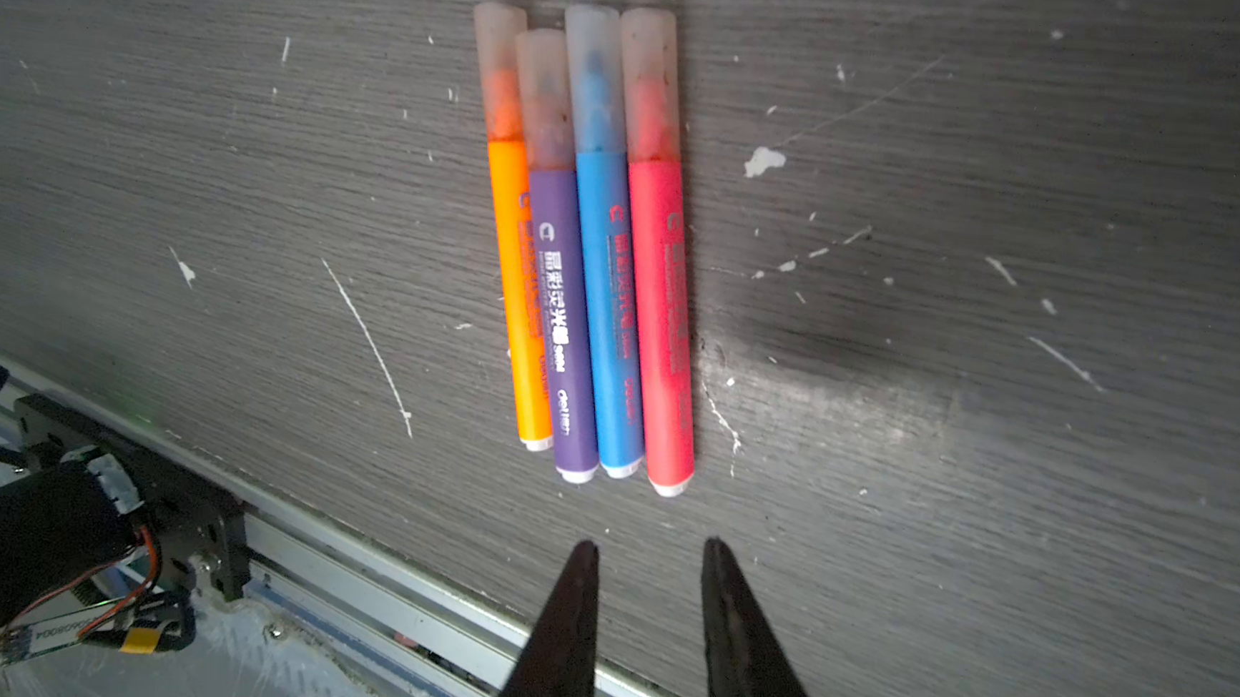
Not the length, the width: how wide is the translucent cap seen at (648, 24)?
Somewhere near 0.6 in.

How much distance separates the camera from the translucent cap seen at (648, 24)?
5.0 in from the camera.

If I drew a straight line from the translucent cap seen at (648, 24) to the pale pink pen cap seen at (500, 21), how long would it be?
Estimated: 1.8 in.

